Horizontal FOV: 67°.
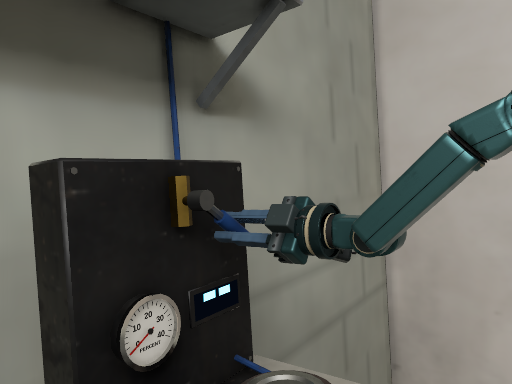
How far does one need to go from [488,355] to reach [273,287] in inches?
41.01

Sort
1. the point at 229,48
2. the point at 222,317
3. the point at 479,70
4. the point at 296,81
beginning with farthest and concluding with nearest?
1. the point at 479,70
2. the point at 296,81
3. the point at 229,48
4. the point at 222,317

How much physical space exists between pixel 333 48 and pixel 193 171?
0.985m

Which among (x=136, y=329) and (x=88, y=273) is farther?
(x=136, y=329)

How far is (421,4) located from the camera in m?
1.561

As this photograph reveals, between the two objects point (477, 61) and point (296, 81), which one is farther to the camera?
point (477, 61)

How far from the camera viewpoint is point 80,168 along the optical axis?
17.37 inches

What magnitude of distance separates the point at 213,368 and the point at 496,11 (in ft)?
5.105

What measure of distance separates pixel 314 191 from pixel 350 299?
464mm

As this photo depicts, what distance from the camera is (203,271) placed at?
1.942ft

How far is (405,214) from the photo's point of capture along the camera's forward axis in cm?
35.4

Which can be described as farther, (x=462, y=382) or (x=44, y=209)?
(x=462, y=382)

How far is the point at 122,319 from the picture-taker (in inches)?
18.00

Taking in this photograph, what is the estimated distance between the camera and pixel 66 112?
593 millimetres

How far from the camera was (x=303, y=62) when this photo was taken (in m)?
1.188

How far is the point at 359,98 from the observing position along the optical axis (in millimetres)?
1539

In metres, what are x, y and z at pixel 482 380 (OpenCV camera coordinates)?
(0.883, 0.735, 1.504)

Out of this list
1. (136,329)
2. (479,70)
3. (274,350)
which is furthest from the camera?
(479,70)

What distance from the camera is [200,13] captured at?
2.356ft

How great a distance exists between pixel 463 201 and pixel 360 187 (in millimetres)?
405

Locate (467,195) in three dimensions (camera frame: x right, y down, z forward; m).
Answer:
(0.822, 0.014, 1.500)

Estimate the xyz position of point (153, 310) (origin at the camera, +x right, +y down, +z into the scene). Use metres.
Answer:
(-0.131, 0.152, 0.495)

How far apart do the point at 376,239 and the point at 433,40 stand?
1.465 m
